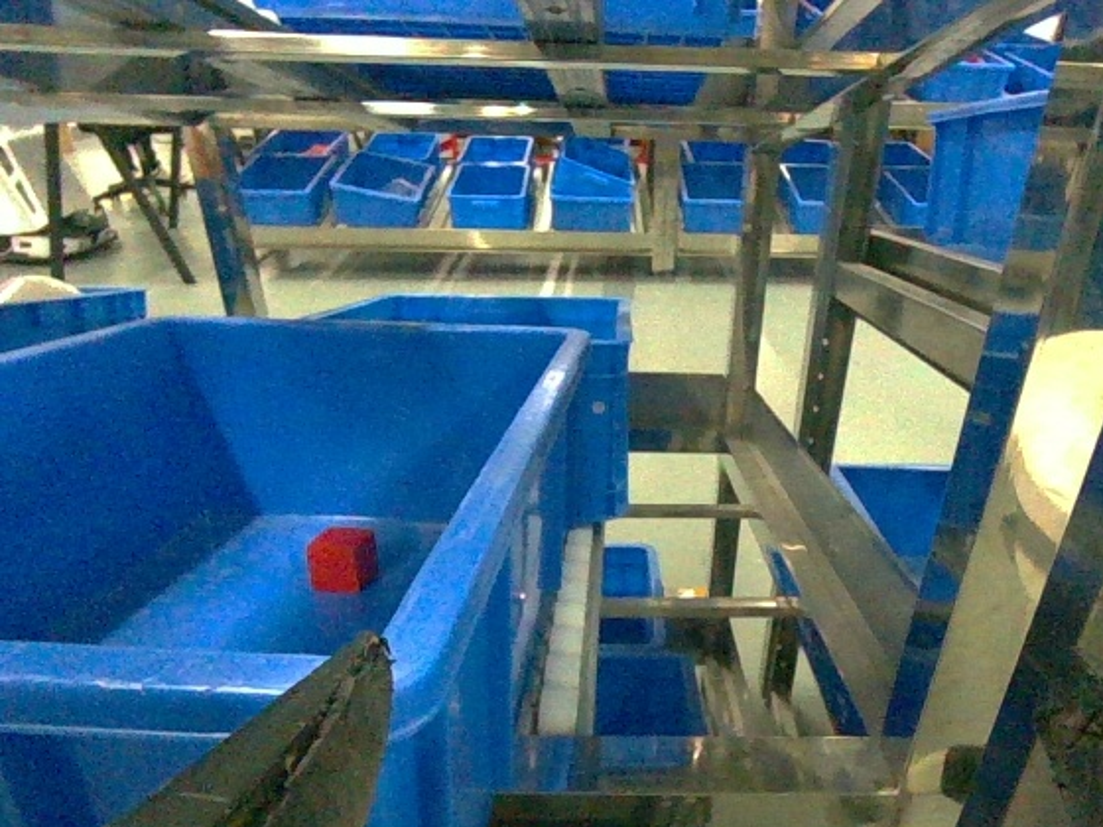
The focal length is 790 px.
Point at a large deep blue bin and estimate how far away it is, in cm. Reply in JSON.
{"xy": [597, 414], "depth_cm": 67.0}
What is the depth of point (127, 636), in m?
0.498
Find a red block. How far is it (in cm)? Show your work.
Location: (339, 556)
Opposite edges: (308, 560), (377, 560)
Apparent size = 377 - 308 = 69 px
Physical size ≈ 4.6 cm
Depth = focal length * physical size / apparent size = 790 * 4.6 / 69 = 52.7 cm
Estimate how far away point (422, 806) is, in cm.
23.6
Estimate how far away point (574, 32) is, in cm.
42.5
